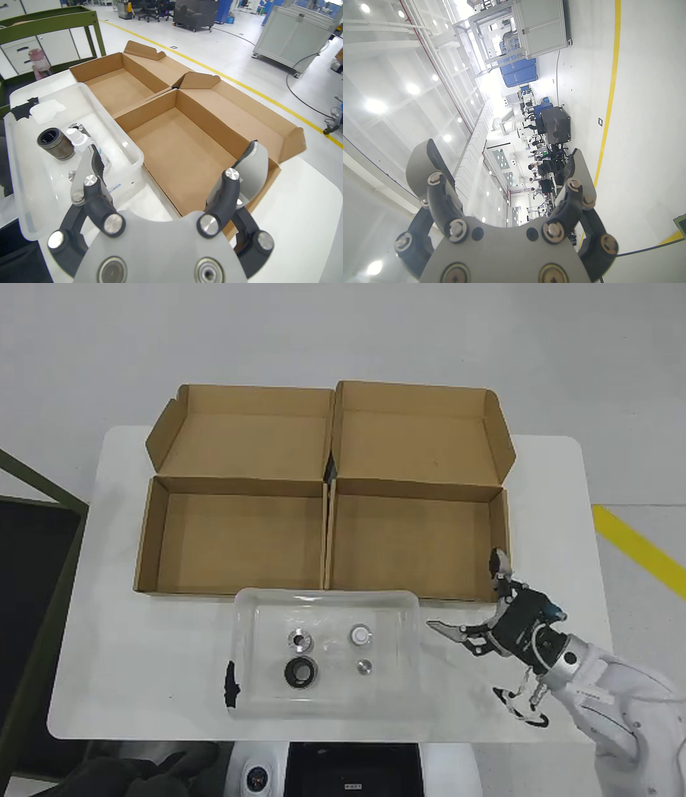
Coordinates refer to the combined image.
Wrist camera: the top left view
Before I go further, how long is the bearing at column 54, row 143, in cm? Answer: My estimate is 8.3 centimeters.
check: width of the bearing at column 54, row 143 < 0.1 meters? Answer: yes
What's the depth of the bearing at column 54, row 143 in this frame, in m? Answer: It's about 0.266 meters away.
